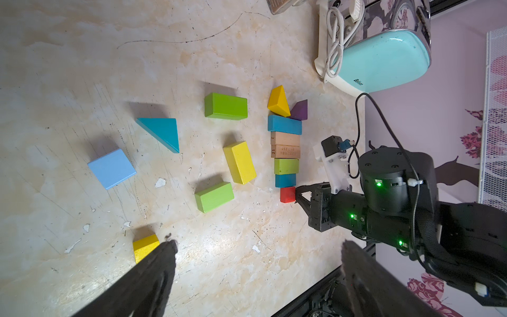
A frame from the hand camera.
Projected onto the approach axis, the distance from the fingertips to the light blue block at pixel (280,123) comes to 11 in.
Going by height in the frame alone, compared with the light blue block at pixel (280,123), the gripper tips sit lower.
